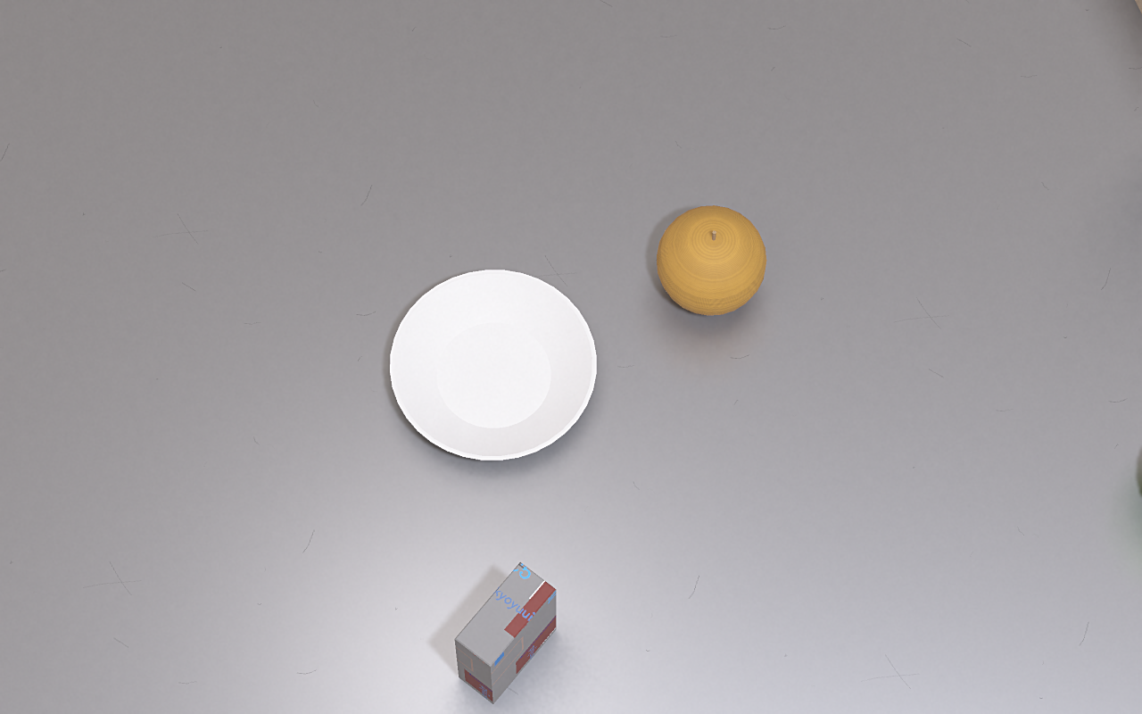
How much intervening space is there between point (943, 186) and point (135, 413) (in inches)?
23.18

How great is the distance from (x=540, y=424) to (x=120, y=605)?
1.007ft

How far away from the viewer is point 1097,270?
6.989ft

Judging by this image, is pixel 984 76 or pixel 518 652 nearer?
pixel 518 652

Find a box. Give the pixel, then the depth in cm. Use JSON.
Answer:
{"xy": [506, 633], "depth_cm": 193.7}

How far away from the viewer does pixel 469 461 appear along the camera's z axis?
2073 mm

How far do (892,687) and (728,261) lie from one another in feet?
1.003

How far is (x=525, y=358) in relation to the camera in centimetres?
209.9

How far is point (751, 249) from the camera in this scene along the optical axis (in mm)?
2069

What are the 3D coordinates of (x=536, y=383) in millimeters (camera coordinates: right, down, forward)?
(-24, 18, 2092)

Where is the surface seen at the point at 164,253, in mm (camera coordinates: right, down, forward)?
(-285, -73, 2134)

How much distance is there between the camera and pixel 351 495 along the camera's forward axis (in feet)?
6.770

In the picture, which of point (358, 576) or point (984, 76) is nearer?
point (358, 576)

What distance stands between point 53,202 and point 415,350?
0.286 m

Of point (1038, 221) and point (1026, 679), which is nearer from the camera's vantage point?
point (1026, 679)

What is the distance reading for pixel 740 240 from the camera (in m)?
2.065

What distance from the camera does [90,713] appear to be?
2.003 m

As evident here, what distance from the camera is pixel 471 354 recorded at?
2.100 meters
